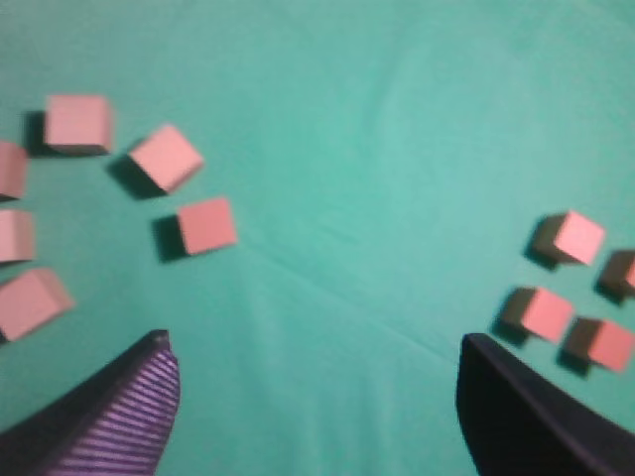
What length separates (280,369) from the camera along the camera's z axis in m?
0.331

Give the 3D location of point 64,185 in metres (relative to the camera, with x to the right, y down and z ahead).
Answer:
(-0.162, -0.022, 0.311)

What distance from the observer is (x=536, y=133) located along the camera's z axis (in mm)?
379

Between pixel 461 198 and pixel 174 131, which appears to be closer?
pixel 174 131

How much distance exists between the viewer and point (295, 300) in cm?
33.6

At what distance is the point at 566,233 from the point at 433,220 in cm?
9.2

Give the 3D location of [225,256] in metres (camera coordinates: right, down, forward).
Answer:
(-0.063, 0.024, 0.328)

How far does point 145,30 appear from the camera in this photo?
325 millimetres

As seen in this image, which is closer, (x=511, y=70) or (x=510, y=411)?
(x=510, y=411)

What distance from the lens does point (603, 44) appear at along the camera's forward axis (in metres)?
0.393

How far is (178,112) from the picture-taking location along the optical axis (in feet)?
1.072

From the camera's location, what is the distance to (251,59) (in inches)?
13.28

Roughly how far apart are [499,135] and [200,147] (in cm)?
22.2

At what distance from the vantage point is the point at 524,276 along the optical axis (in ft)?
1.208

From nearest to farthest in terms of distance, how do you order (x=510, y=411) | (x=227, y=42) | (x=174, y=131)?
(x=510, y=411) < (x=174, y=131) < (x=227, y=42)

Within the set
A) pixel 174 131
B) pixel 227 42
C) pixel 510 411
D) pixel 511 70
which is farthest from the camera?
pixel 511 70

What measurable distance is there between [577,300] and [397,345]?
147 mm

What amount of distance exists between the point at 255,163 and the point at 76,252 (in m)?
0.127

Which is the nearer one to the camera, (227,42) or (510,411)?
(510,411)

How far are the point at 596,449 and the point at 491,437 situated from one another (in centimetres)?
3.0

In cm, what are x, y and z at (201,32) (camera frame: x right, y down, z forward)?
(-8.0, -12.7, 33.2)

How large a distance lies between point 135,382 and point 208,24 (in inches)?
11.53

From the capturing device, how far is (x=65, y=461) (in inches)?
2.72
